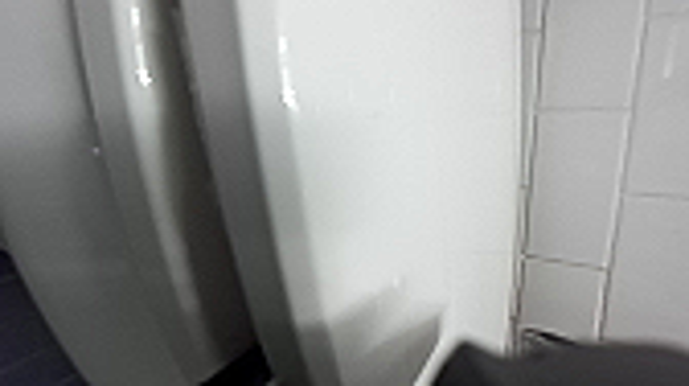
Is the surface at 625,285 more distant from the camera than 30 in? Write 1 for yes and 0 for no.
0
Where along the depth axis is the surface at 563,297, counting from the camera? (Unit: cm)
38.5 cm.
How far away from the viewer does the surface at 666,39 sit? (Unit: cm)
32.0 cm.
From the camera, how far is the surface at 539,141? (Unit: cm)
38.2 cm.
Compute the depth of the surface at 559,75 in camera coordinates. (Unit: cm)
36.6 cm.
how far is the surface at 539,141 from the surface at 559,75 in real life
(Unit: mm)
66 mm.
